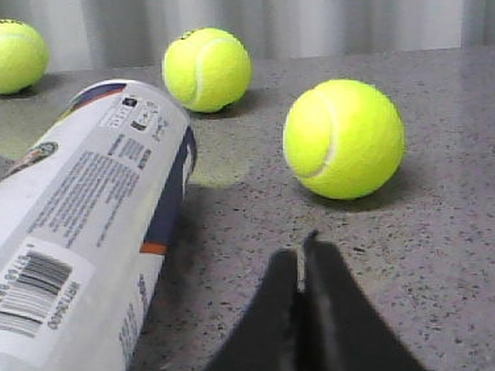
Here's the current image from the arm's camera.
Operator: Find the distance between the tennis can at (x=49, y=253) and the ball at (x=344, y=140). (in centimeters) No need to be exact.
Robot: 17 cm or so.
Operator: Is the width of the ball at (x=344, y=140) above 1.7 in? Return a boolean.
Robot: True
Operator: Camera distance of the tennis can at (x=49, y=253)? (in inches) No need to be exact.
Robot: I'd say 8 in.
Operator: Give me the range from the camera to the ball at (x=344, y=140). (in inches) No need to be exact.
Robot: About 13 in.
